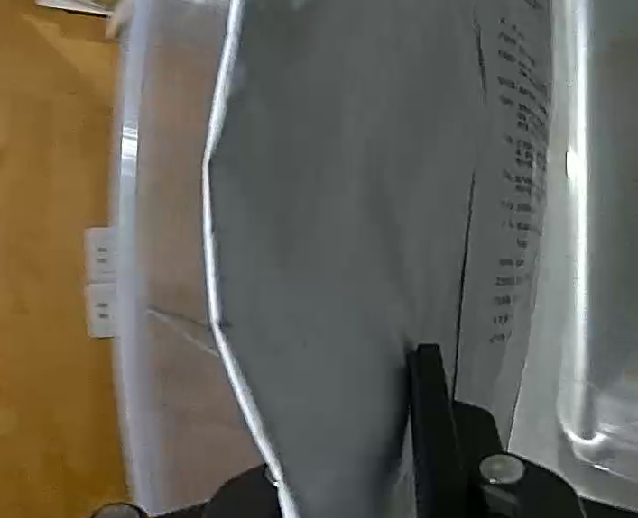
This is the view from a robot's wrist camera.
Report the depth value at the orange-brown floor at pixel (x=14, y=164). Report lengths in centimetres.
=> 73.1 centimetres
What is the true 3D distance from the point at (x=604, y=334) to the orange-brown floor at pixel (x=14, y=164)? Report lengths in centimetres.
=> 79.2 centimetres
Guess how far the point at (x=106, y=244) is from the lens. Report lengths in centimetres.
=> 82.1 centimetres
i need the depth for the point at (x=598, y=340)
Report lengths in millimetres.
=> 228 millimetres
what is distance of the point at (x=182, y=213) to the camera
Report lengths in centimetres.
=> 15.7 centimetres
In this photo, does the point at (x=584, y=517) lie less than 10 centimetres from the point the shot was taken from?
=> yes
